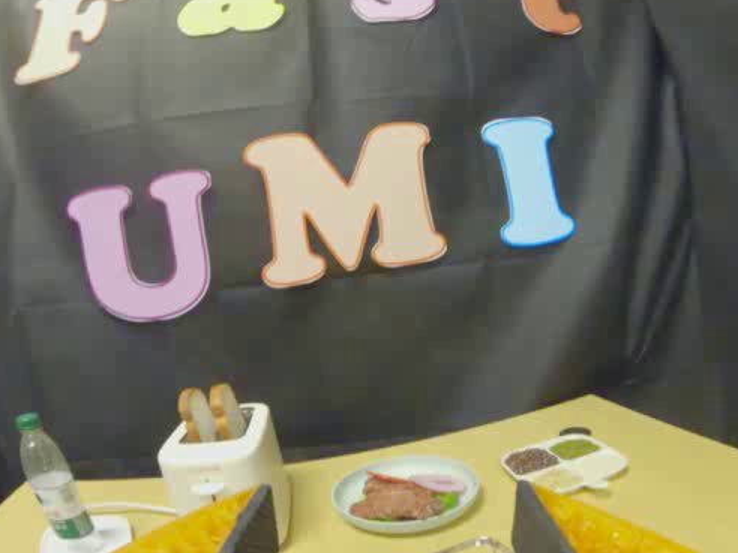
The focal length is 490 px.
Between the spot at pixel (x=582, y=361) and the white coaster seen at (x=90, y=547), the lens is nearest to the white coaster seen at (x=90, y=547).
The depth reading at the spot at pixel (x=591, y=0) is 937 mm.
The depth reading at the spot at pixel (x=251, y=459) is 496 mm.
